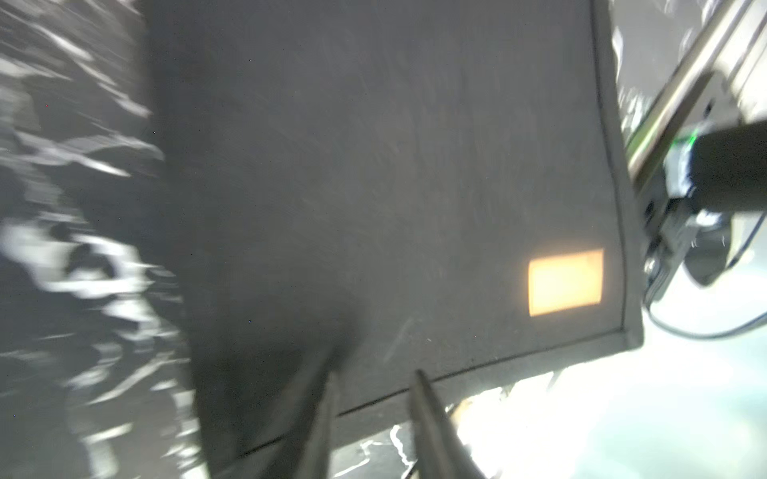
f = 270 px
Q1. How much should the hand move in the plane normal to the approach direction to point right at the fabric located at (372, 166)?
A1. Move 0.001 meters left and 0.056 meters up.

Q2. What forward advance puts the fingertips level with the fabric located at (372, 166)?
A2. 0.070 meters or so.

